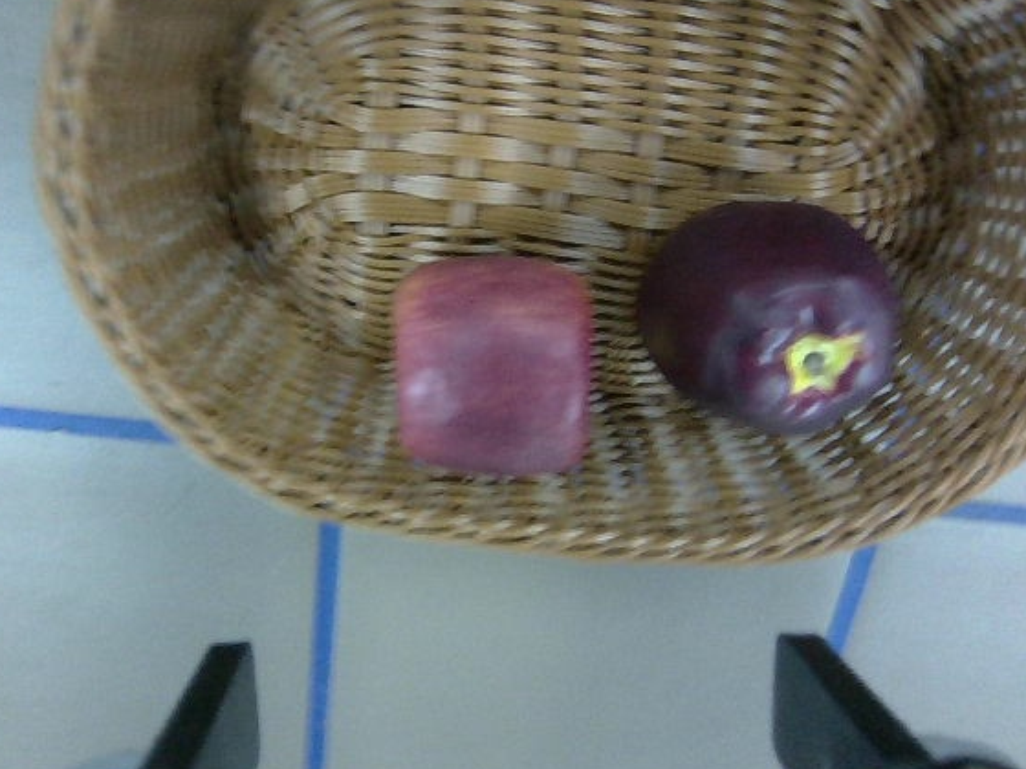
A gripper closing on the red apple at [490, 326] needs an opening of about 6.0 cm.
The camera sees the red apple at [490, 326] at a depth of 26.4 cm.
